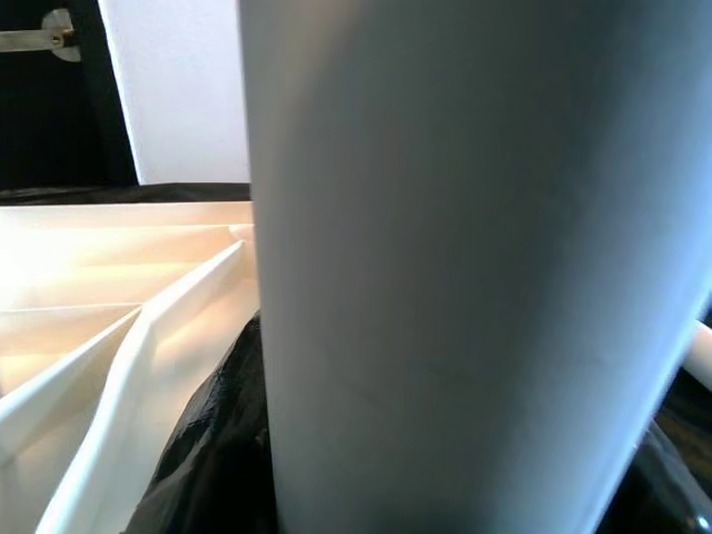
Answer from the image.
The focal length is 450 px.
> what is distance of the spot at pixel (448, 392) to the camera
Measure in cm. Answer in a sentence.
It's 5 cm away.
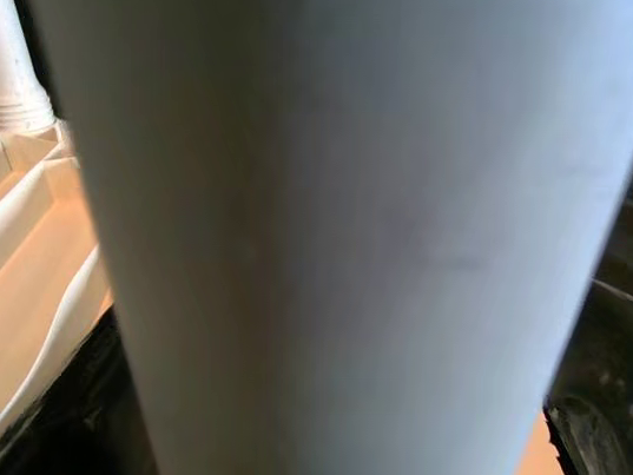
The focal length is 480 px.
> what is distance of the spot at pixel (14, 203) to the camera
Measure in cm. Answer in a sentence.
It's 31 cm away.
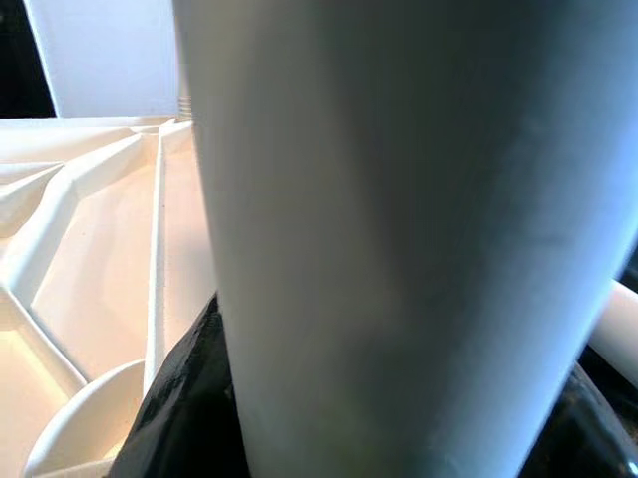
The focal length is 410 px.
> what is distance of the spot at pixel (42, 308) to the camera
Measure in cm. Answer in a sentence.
It's 20 cm away.
